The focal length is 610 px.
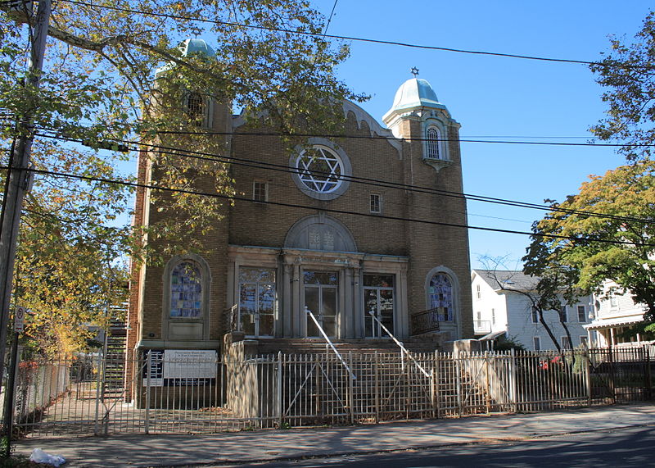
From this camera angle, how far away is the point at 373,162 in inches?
934

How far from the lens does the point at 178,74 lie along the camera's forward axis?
53.3 ft

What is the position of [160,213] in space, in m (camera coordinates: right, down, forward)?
(-5.33, -0.65, 19.47)

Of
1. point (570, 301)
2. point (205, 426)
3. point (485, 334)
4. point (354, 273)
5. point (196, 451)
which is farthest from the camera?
point (485, 334)

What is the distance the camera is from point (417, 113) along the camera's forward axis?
24.9 m

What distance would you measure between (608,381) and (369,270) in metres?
8.68

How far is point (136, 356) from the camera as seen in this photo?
54.6 ft

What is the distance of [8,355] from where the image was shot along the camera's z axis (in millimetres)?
16578

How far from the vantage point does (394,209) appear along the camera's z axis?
23422mm

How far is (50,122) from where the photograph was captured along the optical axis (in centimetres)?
1132

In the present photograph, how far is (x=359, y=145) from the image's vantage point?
77.5 feet

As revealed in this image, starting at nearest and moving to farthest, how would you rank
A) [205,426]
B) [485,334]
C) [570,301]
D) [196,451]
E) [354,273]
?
[196,451] → [205,426] → [354,273] → [570,301] → [485,334]

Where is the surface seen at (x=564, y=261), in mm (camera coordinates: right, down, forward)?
(8990, 1056, 23094)

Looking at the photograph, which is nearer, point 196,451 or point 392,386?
point 196,451

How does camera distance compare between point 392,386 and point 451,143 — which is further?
point 451,143

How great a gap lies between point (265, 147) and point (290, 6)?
7310 millimetres

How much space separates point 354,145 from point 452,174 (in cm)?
425

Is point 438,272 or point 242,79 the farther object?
point 438,272

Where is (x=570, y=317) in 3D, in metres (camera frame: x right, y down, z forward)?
(19.65, 6.76, 49.28)

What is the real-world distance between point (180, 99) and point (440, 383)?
10297 millimetres

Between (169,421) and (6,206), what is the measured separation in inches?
256

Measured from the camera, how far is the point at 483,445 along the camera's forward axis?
1180 centimetres

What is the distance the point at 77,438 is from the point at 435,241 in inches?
583
